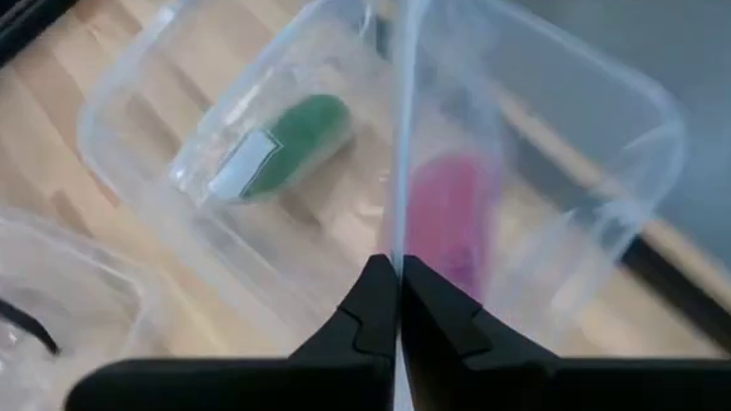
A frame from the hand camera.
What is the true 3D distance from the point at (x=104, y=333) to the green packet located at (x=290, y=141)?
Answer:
0.227 meters
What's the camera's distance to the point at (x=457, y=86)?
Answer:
0.351 meters
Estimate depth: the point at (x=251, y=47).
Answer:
0.385 meters
